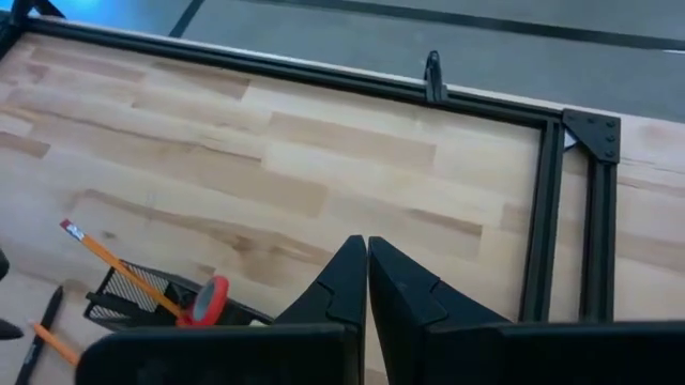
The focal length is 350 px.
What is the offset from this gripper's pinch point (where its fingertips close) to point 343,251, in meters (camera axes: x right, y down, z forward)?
(-0.010, -0.002, -0.016)

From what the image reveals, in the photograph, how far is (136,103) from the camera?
1.698 feet

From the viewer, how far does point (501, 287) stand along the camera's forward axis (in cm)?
36.4

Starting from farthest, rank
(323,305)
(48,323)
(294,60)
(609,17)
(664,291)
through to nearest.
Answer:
(609,17) > (294,60) > (48,323) > (664,291) > (323,305)

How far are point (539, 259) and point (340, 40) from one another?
1.69 meters

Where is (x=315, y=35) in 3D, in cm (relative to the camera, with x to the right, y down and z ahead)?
(-13.0, -81.6, 182.4)

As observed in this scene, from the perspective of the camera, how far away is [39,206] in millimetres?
463

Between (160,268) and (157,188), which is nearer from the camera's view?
(160,268)

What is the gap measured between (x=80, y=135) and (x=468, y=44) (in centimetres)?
169.7

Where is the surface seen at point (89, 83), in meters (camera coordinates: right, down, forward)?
(-0.395, -0.169, 0.544)

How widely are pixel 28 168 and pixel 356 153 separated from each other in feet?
1.53

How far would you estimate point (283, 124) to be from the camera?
47.4cm

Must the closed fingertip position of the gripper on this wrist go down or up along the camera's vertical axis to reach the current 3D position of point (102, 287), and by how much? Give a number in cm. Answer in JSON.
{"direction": "down", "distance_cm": 6.6}

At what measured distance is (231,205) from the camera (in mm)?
434

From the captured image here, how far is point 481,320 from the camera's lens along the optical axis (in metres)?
0.06

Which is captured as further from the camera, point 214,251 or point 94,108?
point 94,108

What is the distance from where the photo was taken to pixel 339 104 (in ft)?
1.57

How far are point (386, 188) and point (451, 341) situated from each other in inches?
14.68

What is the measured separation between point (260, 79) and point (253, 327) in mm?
517

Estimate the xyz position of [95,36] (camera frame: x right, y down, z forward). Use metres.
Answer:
(-0.406, -0.257, 0.574)

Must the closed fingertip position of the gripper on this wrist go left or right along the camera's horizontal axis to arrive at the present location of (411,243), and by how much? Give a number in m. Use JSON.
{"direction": "right", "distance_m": 0.070}

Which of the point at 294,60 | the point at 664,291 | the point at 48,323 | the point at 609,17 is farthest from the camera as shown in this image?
the point at 609,17

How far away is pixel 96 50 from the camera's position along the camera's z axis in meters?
0.57

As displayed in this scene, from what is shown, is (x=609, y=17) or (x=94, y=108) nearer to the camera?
(x=94, y=108)

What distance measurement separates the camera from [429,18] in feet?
5.90

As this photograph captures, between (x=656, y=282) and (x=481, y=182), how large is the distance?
0.639ft

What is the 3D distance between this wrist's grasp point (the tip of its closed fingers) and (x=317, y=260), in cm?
29.5
